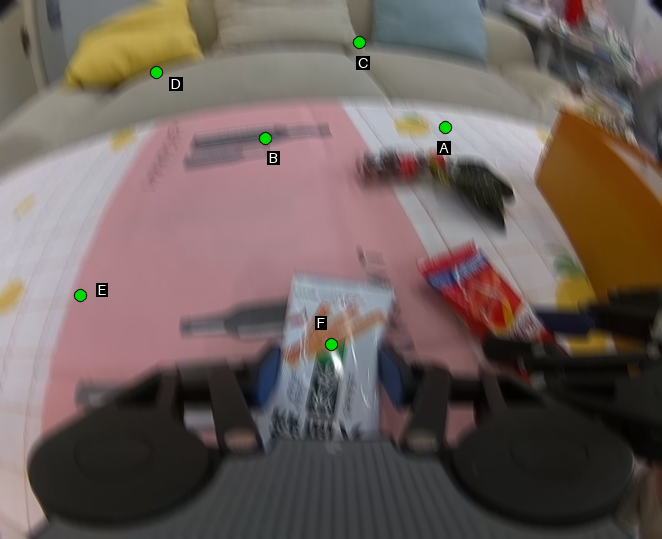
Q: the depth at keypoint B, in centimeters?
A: 34.4
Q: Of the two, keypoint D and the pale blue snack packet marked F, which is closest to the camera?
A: pale blue snack packet marked F
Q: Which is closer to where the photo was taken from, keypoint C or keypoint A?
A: keypoint A
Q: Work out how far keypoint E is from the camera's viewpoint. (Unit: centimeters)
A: 18.8
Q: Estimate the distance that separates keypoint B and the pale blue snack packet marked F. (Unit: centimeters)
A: 29.5
